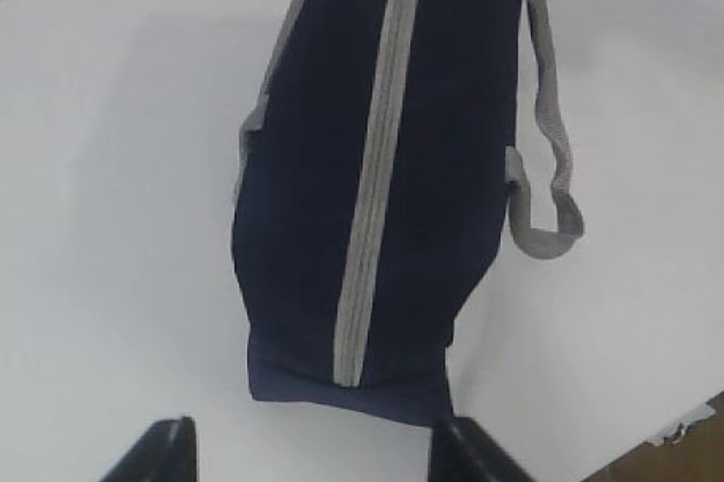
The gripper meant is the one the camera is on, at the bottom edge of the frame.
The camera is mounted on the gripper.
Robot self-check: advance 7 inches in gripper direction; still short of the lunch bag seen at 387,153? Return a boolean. true
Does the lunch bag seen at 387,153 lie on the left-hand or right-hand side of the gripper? Easy: right.
